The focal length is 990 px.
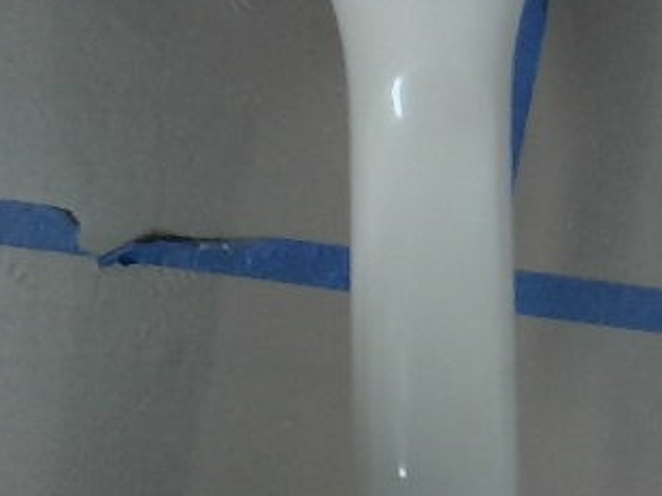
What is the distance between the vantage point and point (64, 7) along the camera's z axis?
0.193 meters

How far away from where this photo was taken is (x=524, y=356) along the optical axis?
21.3 cm

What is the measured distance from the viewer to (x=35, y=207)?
0.206 m

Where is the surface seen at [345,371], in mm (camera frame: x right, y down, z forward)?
(3, 27, 216)

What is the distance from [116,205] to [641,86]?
0.109 meters

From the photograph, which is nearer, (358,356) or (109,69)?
(358,356)

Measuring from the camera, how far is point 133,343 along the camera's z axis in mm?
215

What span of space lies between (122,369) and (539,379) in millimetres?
91

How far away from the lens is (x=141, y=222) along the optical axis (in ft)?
0.676

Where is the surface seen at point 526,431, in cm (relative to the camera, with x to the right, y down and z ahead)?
(4.3, 4.0, 21.9)

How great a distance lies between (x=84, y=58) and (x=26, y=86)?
0.013m

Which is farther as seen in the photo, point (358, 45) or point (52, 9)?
point (52, 9)

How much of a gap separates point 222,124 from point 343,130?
0.080 ft

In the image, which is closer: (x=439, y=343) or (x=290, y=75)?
(x=439, y=343)

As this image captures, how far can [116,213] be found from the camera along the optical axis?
206 millimetres

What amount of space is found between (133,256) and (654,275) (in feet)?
0.360

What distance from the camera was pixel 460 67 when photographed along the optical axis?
12.2cm

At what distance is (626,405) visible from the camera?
0.216 m

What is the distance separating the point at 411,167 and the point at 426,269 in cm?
1.3

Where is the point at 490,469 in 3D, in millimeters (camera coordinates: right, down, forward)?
(20, 28, 126)

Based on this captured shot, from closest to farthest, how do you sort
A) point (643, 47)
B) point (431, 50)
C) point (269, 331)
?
point (431, 50), point (643, 47), point (269, 331)

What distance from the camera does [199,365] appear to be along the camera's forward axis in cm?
21.6

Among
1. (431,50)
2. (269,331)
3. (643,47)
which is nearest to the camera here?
(431,50)
